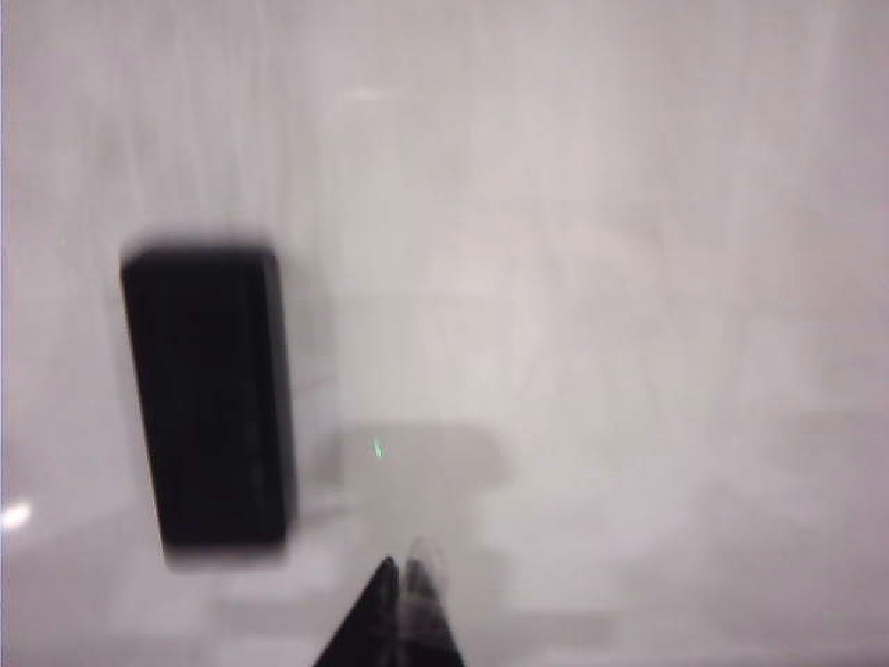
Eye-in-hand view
Along the camera's viewing axis, the black eraser seen at (204, 318) is two hundred twenty-seven millimetres out.
To be in line with the black eraser seen at (204, 318), the fingertips should slide seventy-nine millimetres left.
